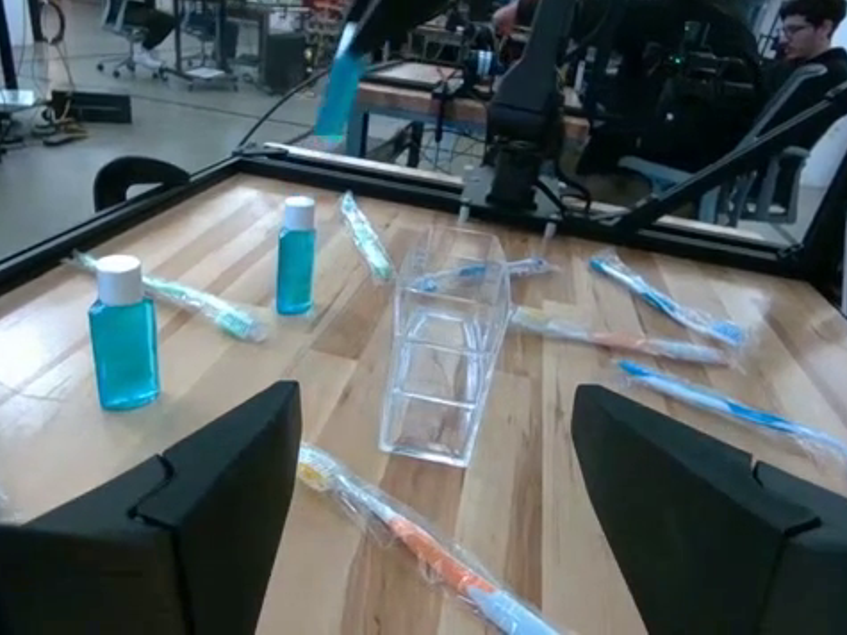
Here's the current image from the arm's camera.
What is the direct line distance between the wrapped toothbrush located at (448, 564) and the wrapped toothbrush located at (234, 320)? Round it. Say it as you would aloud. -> twenty-four centimetres
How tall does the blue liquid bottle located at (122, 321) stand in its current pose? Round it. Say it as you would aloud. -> nine centimetres
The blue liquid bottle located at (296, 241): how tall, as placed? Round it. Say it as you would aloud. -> nine centimetres
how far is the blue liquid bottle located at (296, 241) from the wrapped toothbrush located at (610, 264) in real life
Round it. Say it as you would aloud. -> thirty-seven centimetres
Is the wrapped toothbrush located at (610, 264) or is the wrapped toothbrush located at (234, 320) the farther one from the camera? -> the wrapped toothbrush located at (610, 264)
